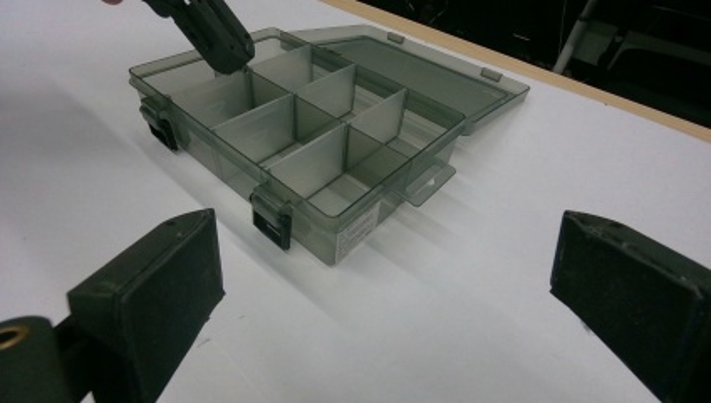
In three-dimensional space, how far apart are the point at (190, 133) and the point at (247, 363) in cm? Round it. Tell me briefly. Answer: Approximately 14 cm.
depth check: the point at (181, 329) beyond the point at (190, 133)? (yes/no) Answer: no
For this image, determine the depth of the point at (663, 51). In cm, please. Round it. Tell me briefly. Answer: About 123 cm from the camera.
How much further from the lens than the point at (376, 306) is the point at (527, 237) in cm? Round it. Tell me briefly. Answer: It's 4 cm deeper.
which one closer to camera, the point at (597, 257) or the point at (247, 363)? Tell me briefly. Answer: I'd say the point at (597, 257).
